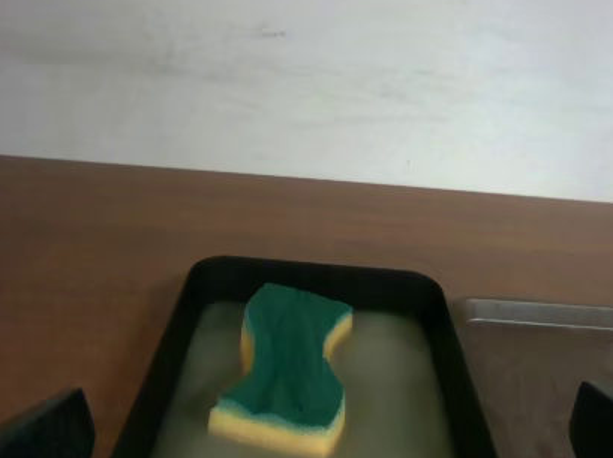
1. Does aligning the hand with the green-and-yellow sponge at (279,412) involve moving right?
no
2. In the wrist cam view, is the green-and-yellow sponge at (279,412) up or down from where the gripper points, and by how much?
12.6 cm down
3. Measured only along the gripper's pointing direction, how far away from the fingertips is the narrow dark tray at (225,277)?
24.9 cm
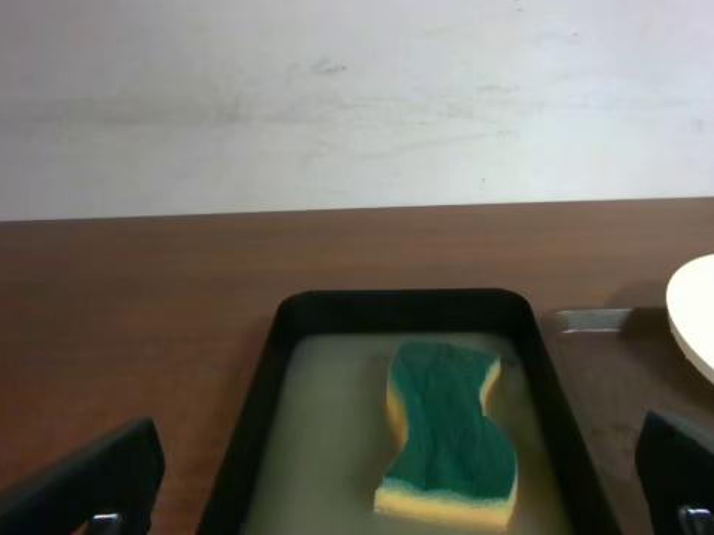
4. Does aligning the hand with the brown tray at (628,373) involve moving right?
yes
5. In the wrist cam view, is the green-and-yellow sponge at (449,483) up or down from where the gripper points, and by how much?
13.1 cm down
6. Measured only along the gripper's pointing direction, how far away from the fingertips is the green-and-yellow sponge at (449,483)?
9.8 cm
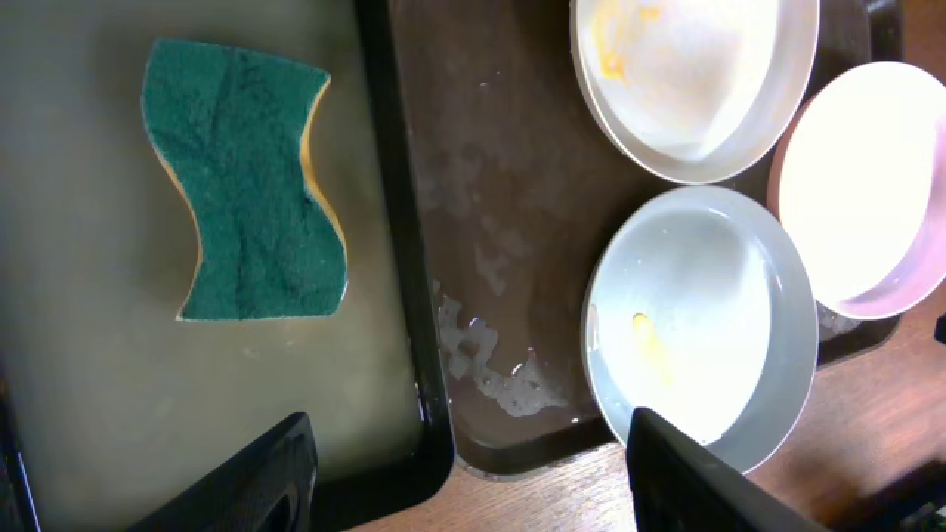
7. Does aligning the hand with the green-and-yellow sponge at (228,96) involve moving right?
no
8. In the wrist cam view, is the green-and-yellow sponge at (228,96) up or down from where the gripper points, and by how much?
4.9 cm up
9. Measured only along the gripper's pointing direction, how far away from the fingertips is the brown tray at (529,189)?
20.2 cm
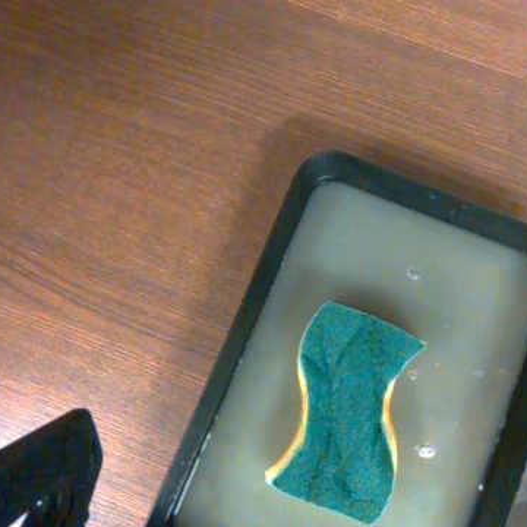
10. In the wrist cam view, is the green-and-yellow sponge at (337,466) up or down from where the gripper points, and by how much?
15.3 cm down
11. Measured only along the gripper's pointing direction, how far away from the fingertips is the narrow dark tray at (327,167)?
24.3 cm
